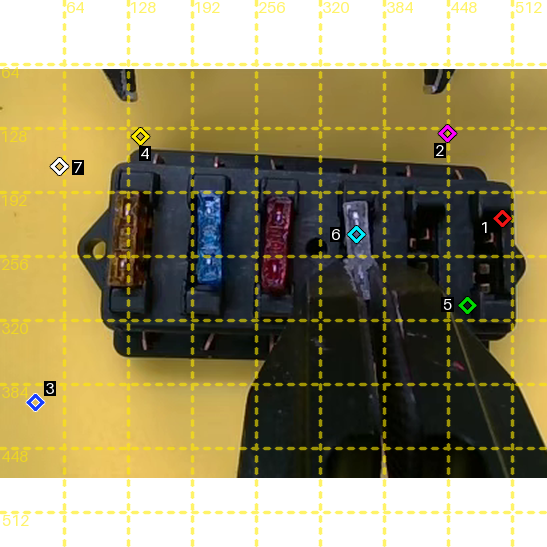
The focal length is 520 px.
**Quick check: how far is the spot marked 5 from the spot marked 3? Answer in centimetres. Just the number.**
10.3

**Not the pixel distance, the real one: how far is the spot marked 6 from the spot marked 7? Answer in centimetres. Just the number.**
8.1

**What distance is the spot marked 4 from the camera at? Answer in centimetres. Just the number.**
13.7

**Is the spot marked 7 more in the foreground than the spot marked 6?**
no

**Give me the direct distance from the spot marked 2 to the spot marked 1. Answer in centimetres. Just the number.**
4.1

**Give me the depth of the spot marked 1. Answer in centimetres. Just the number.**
10.9

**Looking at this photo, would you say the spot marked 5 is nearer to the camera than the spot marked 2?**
yes

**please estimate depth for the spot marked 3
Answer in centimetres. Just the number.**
13.1

